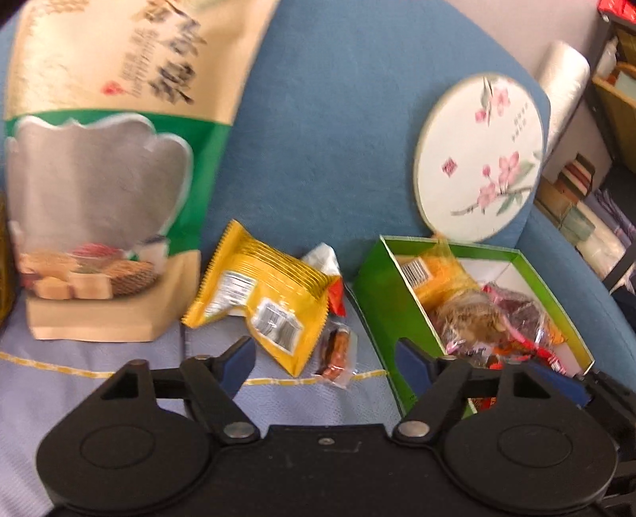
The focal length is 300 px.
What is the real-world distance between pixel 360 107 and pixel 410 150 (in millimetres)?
65

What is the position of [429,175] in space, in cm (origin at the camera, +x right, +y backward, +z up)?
(9.9, -26.4, 9.4)

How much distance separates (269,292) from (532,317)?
258mm

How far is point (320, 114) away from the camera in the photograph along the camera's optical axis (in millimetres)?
209

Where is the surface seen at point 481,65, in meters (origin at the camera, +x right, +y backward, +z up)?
(0.173, -0.238, 0.232)

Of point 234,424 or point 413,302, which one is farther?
point 413,302

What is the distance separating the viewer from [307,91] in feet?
0.645

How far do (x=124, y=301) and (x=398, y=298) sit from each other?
0.205 meters

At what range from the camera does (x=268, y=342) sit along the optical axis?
0.201 meters

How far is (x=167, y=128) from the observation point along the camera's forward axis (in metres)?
0.133

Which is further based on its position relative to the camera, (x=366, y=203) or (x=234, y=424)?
(x=366, y=203)

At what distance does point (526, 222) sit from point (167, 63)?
0.489 metres

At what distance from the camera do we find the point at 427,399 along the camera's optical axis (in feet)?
0.237

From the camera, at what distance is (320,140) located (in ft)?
0.724

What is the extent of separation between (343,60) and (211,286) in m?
0.205

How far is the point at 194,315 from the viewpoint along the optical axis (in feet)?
0.648

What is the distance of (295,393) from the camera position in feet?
0.662

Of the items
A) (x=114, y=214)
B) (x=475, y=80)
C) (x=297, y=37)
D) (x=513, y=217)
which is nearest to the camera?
(x=114, y=214)

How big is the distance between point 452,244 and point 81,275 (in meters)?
0.342

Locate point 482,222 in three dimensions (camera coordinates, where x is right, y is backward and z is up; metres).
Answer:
(0.191, -0.326, 0.061)

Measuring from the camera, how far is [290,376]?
0.688 ft

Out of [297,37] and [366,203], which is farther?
[366,203]

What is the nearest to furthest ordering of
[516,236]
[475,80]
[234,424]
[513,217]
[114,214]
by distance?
[234,424]
[114,214]
[475,80]
[513,217]
[516,236]
